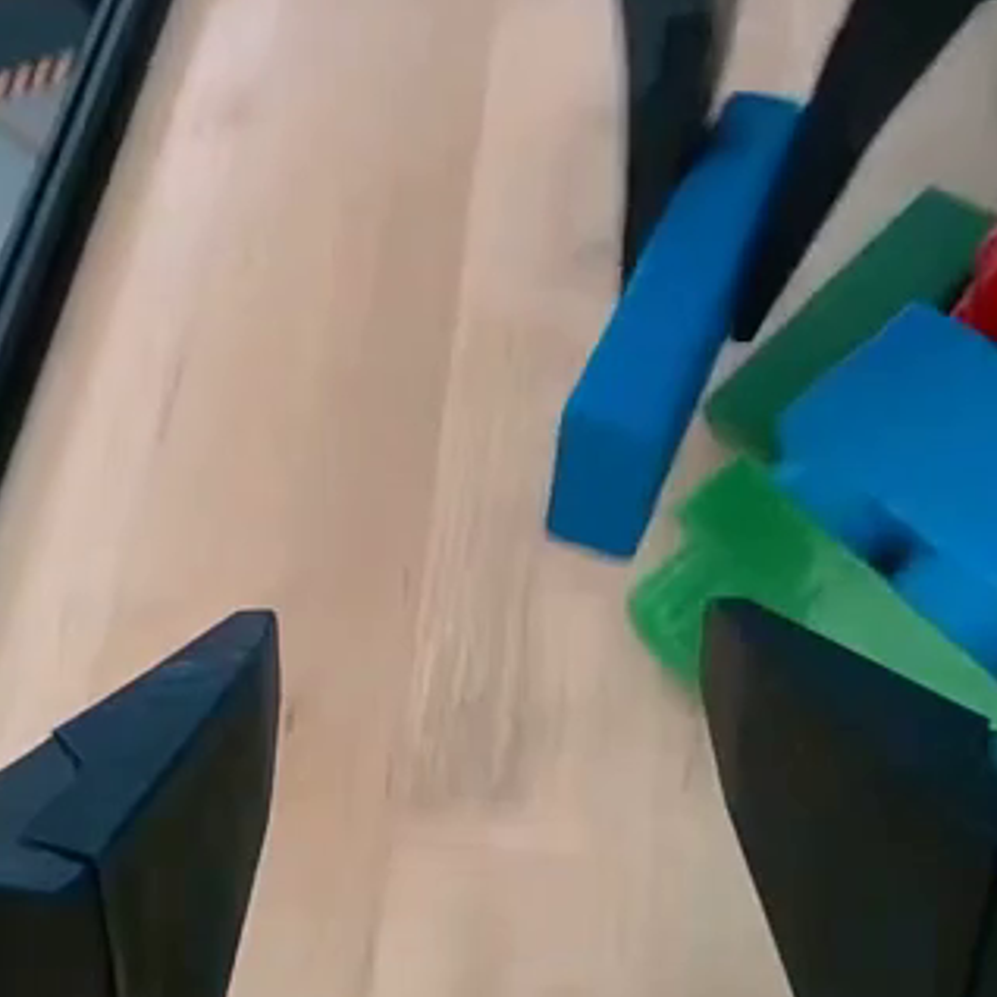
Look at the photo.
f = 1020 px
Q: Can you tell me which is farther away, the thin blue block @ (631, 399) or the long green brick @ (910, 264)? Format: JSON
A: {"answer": "long green brick"}
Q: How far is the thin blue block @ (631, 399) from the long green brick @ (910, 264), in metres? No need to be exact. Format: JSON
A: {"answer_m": 0.12}
